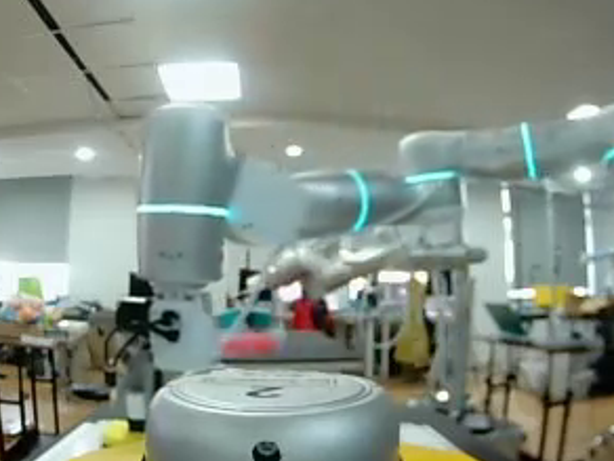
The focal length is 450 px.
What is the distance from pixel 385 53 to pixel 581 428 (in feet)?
9.842

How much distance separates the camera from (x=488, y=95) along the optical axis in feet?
11.729

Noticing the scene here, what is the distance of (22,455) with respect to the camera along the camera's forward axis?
1.852 meters

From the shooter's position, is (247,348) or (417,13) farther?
(417,13)

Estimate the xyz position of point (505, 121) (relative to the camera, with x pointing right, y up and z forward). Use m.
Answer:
(2.003, 1.114, 4.092)

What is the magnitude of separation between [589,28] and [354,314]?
11.321ft

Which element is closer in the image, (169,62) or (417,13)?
(417,13)

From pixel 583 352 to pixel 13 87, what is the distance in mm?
4364

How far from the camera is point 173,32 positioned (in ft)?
8.642

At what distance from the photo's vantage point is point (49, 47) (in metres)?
2.533

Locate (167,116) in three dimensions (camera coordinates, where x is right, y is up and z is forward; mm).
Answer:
(-146, 121, 445)

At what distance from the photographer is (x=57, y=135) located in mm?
3888

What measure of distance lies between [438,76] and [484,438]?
2650mm

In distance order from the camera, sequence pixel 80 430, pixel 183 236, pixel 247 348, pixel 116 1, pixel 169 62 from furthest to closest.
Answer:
pixel 169 62, pixel 116 1, pixel 247 348, pixel 80 430, pixel 183 236

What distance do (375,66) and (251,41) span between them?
96.9 centimetres

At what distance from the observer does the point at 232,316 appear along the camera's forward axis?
198.5cm

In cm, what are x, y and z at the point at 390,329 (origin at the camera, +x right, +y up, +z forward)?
(90.4, -106.0, 468.3)

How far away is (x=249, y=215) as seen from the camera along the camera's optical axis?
0.545 meters

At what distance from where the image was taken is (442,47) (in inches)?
113.30

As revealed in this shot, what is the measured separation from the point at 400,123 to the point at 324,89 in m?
1.040

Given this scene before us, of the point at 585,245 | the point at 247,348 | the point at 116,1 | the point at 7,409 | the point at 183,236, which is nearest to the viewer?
the point at 183,236

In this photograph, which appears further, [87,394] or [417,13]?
[417,13]

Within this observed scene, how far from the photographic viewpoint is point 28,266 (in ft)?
14.748
